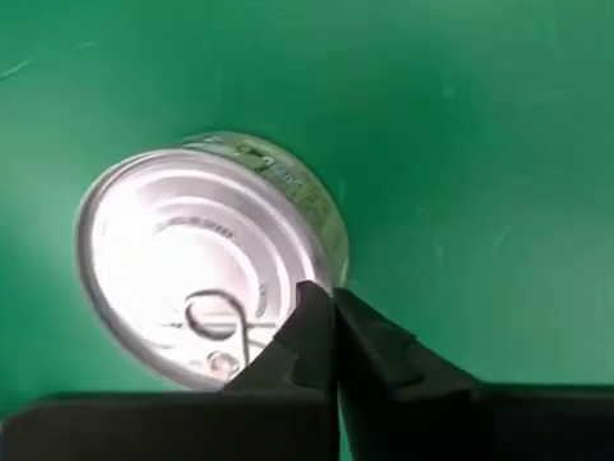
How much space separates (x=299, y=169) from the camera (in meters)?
0.136

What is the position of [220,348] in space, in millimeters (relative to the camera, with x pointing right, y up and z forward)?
(-29, -39, 138)

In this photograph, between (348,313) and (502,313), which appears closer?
(348,313)

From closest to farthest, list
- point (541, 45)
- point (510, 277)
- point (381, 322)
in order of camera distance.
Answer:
1. point (381, 322)
2. point (541, 45)
3. point (510, 277)

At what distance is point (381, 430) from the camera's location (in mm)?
63

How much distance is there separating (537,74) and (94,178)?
0.156 meters

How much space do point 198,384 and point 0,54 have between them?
144 millimetres

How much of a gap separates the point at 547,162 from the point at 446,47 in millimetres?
44

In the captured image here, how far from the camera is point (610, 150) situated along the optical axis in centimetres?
11.5

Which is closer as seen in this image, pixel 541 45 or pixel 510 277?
pixel 541 45

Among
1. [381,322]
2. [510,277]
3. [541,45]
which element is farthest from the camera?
[510,277]

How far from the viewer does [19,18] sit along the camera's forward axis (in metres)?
0.146

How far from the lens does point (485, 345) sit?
5.81 inches

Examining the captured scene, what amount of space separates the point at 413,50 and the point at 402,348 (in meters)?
0.085

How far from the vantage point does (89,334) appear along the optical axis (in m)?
0.202

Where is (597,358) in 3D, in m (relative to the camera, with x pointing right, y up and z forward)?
(0.094, -0.042, 0.137)

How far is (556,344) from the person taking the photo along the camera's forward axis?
140 millimetres

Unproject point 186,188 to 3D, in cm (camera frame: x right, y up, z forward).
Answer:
(-3.6, 1.2, 12.2)

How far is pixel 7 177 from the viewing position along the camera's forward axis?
176 mm

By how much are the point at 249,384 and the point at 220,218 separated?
71 mm

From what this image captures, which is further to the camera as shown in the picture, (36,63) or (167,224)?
(36,63)

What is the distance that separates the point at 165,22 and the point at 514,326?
0.152m

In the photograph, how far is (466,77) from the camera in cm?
11.7
